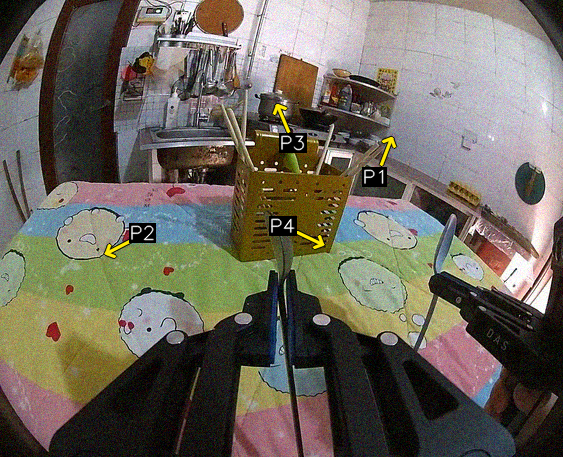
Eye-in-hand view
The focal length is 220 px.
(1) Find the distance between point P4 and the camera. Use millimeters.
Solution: Approx. 337 mm.
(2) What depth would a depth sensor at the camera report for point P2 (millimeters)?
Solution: Approx. 230 mm.
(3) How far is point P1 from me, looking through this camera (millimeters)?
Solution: Approx. 1867 mm.
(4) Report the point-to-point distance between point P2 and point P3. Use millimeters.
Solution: Approx. 1318 mm.
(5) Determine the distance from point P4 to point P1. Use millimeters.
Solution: Approx. 2052 mm.
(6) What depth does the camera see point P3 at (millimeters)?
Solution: Approx. 1253 mm.
